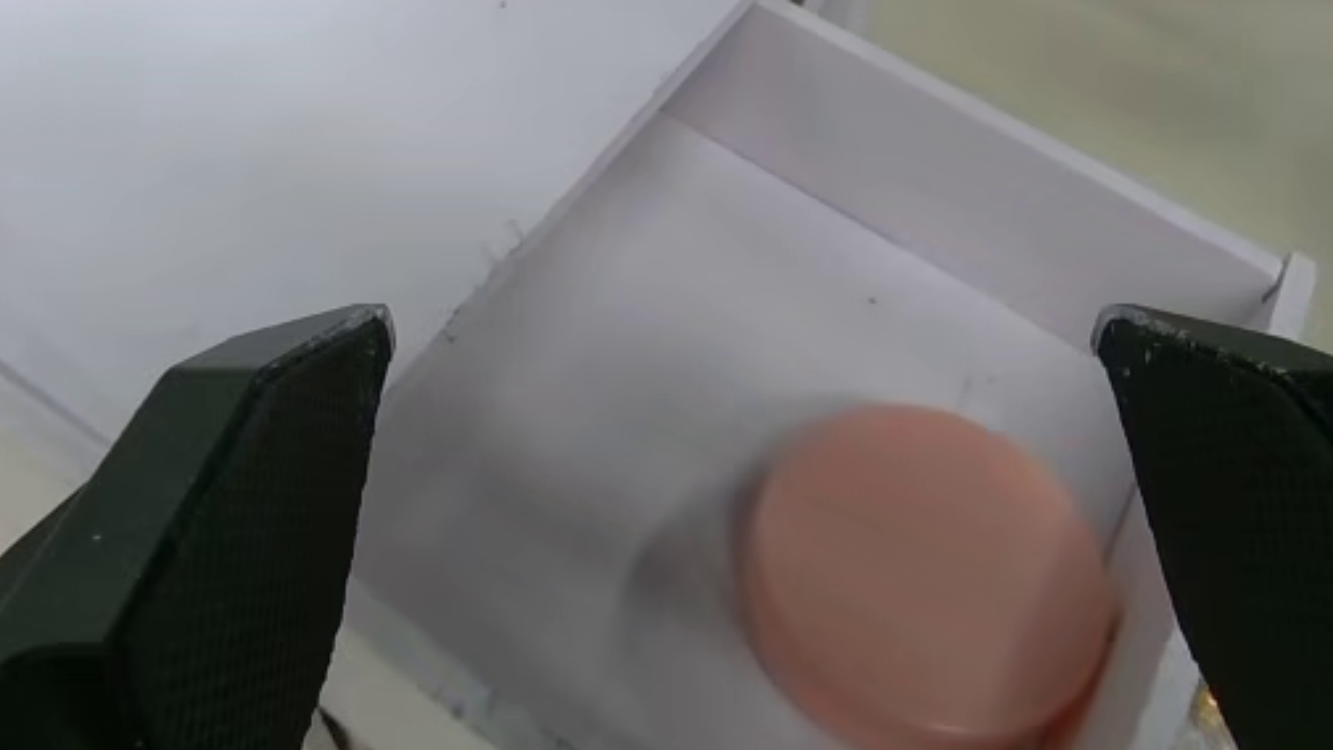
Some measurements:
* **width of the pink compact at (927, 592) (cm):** 5.2
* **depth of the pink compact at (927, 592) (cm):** 15.0
